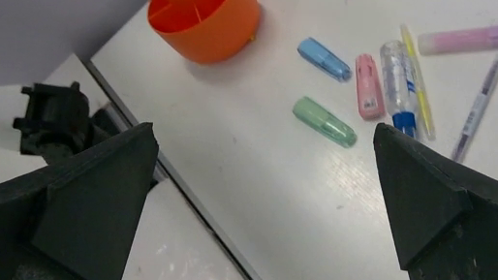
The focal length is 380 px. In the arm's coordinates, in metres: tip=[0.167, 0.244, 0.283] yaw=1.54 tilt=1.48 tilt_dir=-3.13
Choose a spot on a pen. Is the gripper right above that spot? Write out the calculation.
Pen: at (480, 104)
Where the gripper would land: (392, 254)
Offset right in the picture ≈ 0.110 m
Offset up in the picture ≈ 0.134 m
Picture right, in the arm's axes = (cos(yaw), sin(yaw)) = (cos(1.54), sin(1.54)) = (0.031, 1.000)
Picture up, in the arm's axes = (-sin(yaw), cos(yaw)) = (-1.000, 0.031)
Move = offset right × picture right + offset up × picture up = 0.110 × (0.031, 1.000) + 0.134 × (-1.000, 0.031) = (-0.131, 0.114) m
New position = tip + move = (0.167, 0.244) + (-0.131, 0.114) = (0.036, 0.358) m
Length of the move = √((-0.131)² + 0.114²) = 0.174 m
Lined up (within 0.02 m)? 0.174 ≥ 0.02, so no
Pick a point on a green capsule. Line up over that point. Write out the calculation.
Green capsule: at (305, 110)
Where the gripper would land: (392, 254)
Offset right in the picture ≈ -0.075 m
Offset up in the picture ≈ 0.164 m
Picture right, in the arm's axes = (cos(yaw), sin(yaw)) = (cos(1.54), sin(1.54)) = (0.031, 1.000)
Picture up, in the arm's axes = (-sin(yaw), cos(yaw)) = (-1.000, 0.031)
Move = offset right × picture right + offset up × picture up = -0.075 × (0.031, 1.000) + 0.164 × (-1.000, 0.031) = (-0.166, -0.070) m
New position = tip + move = (0.167, 0.244) + (-0.166, -0.070) = (0.001, 0.174) m
Length of the move = √((-0.166)² + (-0.070)²) = 0.180 m
Lined up already (within 0.02 m)? 0.180 ≥ 0.02, so no
